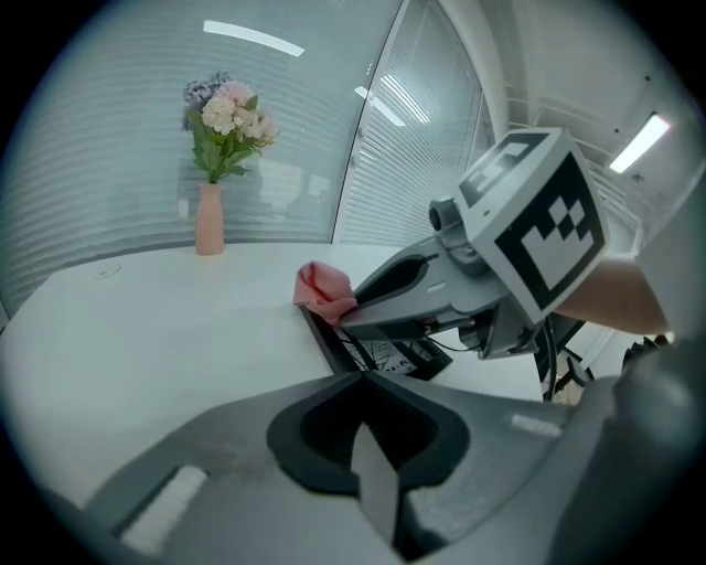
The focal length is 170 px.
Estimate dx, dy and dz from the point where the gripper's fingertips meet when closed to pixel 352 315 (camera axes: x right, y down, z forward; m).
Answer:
(-0.011, -0.027, 0.029)

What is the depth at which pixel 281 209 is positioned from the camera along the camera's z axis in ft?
1.31

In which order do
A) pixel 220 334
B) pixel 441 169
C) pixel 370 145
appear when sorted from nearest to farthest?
1. pixel 220 334
2. pixel 370 145
3. pixel 441 169

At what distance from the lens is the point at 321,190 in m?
0.45

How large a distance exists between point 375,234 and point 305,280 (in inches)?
23.52

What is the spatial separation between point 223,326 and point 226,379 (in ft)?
0.20

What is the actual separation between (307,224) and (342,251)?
0.14 meters

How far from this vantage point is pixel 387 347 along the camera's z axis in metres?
0.16

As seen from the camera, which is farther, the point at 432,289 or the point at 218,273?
the point at 218,273

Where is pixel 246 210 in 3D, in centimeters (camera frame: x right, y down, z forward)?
(-26.6, -18.1, 34.2)

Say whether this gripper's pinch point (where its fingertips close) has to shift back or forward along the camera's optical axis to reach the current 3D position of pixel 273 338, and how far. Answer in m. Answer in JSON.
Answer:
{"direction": "forward", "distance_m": 0.032}

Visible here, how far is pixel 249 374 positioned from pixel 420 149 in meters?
0.94

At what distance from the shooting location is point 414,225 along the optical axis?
2.825ft

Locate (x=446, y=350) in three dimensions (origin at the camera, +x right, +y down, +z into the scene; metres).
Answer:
(0.112, 0.083, 0.185)

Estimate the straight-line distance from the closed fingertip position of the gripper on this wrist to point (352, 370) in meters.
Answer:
0.02

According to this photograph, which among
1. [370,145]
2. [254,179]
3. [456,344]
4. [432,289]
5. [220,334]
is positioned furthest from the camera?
[370,145]

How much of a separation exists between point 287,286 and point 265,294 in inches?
1.47

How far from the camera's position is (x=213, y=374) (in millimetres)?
90

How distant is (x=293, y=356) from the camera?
13.0cm

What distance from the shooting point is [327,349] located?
0.14 meters

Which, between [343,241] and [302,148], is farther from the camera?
[343,241]

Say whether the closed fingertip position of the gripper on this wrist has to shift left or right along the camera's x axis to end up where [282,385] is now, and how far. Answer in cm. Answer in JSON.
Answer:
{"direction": "left", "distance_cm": 6.1}

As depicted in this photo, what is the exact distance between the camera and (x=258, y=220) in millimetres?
373

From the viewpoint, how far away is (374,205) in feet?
1.99

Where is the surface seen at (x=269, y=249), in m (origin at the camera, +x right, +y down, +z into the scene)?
(-0.195, -0.078, 0.347)

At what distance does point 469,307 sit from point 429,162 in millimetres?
950
